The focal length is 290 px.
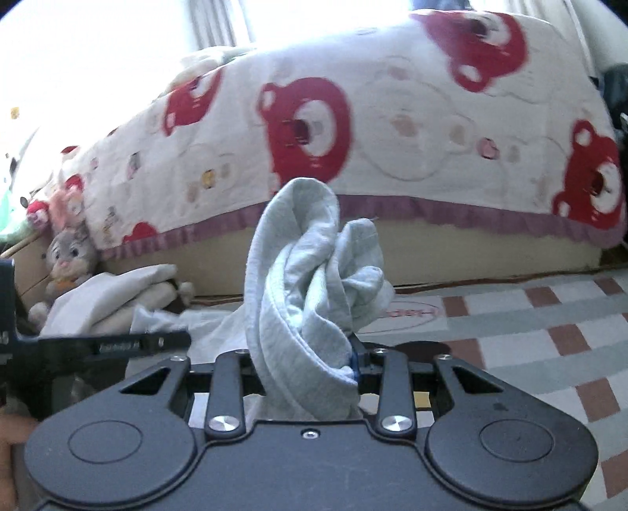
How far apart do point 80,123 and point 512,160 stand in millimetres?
1611

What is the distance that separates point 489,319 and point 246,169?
0.54 metres

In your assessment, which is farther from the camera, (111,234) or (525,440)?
(111,234)

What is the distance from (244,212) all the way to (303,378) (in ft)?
1.87

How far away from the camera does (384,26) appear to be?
0.39 metres

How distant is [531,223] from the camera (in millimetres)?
438

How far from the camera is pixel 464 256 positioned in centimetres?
52.3

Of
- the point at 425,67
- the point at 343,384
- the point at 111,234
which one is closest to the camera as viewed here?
the point at 343,384

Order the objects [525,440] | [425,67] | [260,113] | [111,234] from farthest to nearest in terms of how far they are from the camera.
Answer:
[111,234] > [260,113] > [425,67] > [525,440]

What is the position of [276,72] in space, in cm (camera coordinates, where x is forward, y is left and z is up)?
(48.0, 6.9, 39.6)

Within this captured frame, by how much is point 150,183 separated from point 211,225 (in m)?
0.22

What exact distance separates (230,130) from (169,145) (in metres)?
0.18

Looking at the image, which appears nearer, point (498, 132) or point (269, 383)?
point (269, 383)

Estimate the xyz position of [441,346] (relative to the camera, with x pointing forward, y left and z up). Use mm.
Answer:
(412, -201, -113)

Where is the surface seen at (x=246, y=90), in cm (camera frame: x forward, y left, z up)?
(51.0, 13.4, 37.7)

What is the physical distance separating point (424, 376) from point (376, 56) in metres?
0.54

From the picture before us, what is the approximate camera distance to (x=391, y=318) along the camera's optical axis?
50.6cm

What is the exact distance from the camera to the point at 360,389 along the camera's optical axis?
0.09m

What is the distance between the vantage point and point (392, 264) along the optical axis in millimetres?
575

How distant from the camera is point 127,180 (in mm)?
675

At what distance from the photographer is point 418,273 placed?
0.57m

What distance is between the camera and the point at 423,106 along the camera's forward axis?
42.5 centimetres

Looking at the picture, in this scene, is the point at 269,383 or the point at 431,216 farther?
the point at 431,216
